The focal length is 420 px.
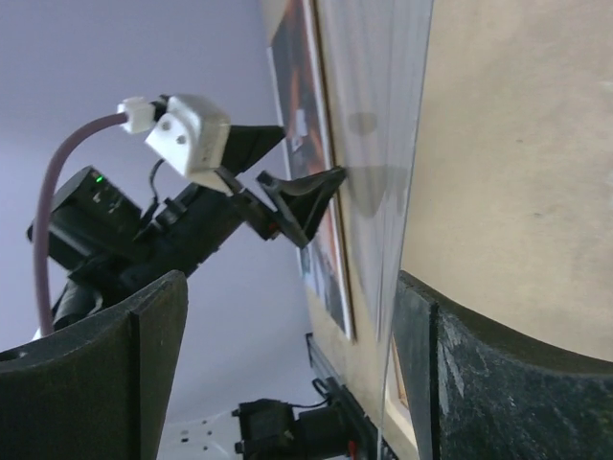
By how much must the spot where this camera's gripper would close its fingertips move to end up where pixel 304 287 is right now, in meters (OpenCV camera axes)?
(0.001, 0.096, 0.683)

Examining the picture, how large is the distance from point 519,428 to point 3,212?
0.891 metres

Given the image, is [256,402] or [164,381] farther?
[256,402]

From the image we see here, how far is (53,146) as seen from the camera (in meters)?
0.747

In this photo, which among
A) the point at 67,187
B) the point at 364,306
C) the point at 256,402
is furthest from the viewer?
the point at 256,402

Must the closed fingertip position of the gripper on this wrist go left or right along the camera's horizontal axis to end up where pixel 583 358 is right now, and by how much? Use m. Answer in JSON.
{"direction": "right", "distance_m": 0.056}

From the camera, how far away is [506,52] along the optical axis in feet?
0.543

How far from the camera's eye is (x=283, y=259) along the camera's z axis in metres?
0.821

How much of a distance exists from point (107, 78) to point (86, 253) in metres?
0.576

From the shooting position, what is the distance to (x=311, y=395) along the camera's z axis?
2.767ft

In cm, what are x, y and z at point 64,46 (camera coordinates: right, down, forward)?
(-44.4, -33.7, 74.7)

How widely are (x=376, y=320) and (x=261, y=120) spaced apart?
0.541m

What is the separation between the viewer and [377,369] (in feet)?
1.319

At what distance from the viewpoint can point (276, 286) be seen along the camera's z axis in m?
0.822

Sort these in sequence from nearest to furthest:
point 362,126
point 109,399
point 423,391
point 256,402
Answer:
point 109,399 → point 423,391 → point 362,126 → point 256,402

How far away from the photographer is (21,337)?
0.744 meters

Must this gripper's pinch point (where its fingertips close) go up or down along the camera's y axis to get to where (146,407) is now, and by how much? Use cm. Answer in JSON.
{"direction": "down", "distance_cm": 2.8}

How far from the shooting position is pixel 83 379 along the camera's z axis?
0.073 m

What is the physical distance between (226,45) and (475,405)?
0.834m

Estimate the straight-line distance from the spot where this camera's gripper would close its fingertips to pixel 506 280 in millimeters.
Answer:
104

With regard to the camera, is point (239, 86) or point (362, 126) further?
point (239, 86)

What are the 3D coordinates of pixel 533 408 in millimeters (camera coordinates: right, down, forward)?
(34, 27, 62)

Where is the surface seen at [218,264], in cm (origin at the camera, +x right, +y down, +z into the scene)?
(-17.0, 6.6, 80.0)

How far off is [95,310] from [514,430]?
33.1 centimetres

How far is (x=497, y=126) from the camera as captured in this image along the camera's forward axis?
177 millimetres

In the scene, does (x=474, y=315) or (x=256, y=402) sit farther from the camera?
(x=256, y=402)
